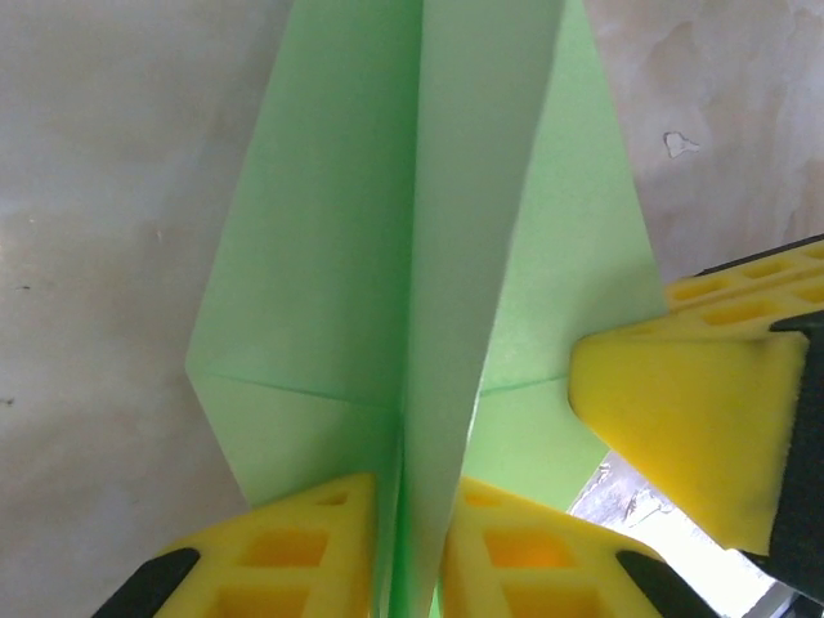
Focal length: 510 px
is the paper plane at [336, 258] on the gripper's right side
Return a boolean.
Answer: false
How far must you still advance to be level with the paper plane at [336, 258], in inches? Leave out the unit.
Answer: 0.6
